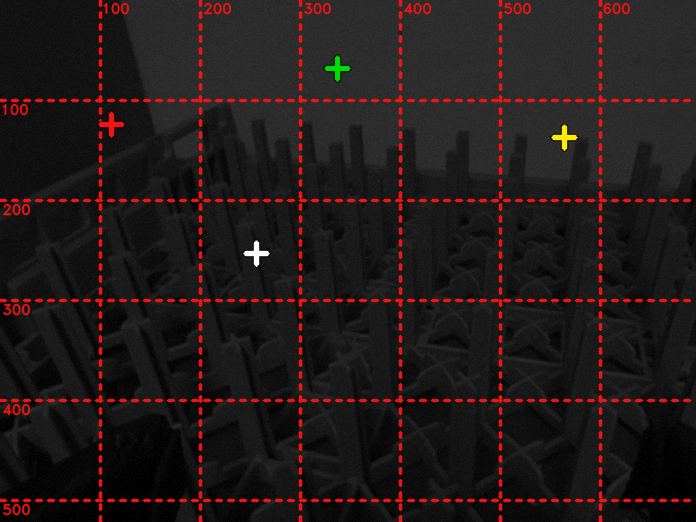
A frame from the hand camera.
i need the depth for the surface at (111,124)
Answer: 66.2 cm
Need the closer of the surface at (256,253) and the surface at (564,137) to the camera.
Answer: the surface at (256,253)
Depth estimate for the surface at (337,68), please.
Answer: 59.7 cm
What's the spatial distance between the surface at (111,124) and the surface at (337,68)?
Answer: 28.5 cm
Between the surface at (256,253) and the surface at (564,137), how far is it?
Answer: 37.1 cm
